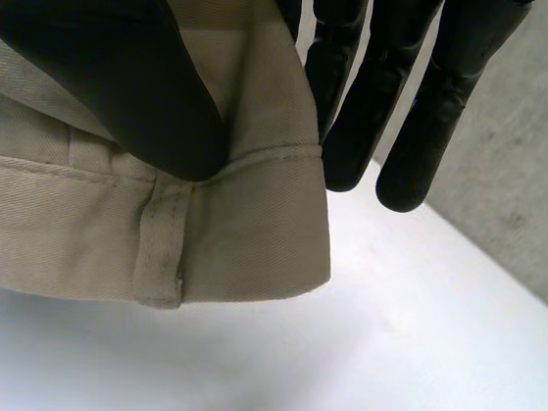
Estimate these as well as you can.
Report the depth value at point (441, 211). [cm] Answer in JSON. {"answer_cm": 67}
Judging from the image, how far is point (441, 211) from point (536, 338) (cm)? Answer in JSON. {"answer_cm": 24}
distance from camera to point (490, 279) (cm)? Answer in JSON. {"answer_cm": 58}
